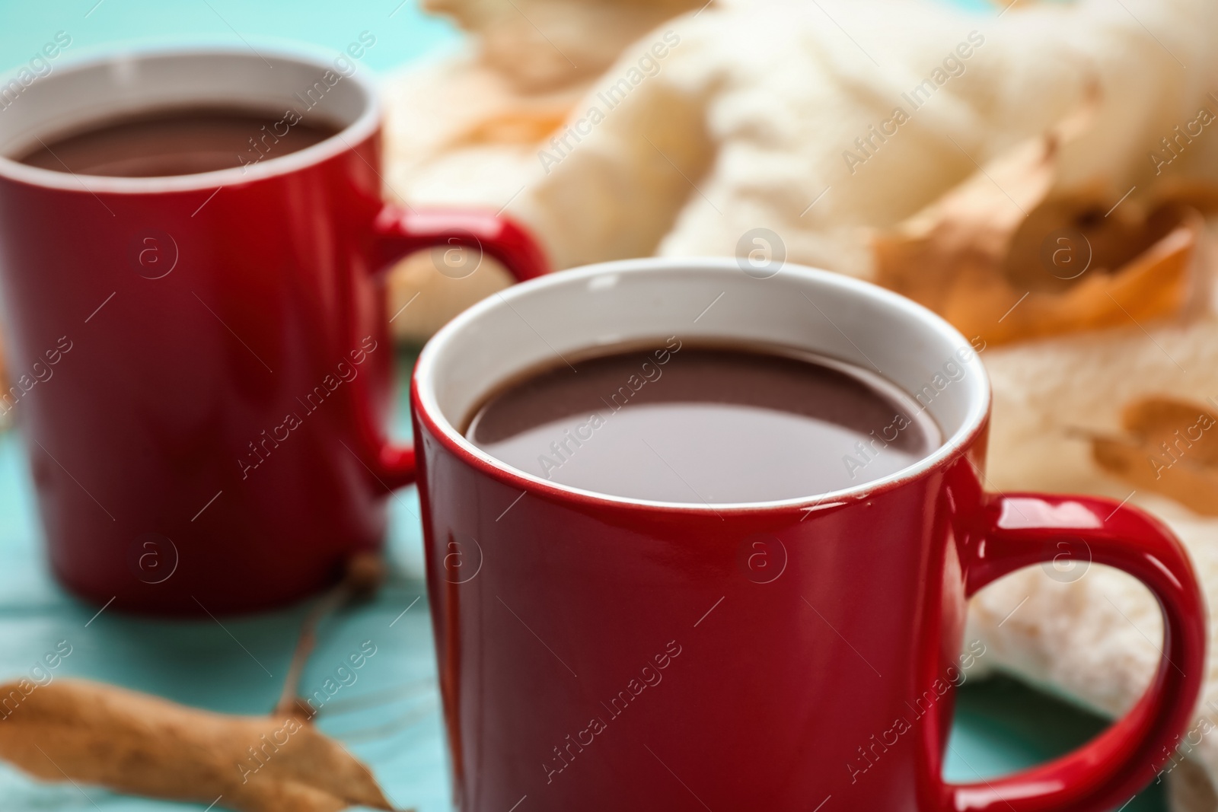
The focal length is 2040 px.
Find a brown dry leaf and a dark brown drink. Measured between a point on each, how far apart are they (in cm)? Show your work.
Brown dry leaf: at (1044, 249), depth ≈ 38.6 cm
Dark brown drink: at (706, 422), depth ≈ 31.7 cm
Difference across the image ≈ 7.5 cm
Depth difference = 38.6 − 31.7 = 6.9 cm
Total distance = √(difference across the image² + depth difference²) = √(7.5² + 6.9²) = 10.2 cm
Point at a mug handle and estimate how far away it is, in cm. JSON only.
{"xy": [430, 234], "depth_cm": 37.1}
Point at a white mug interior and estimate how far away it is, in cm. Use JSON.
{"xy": [702, 316], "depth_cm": 32.9}
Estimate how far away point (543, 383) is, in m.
0.32
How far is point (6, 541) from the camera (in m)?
0.40
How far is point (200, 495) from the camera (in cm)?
37.0
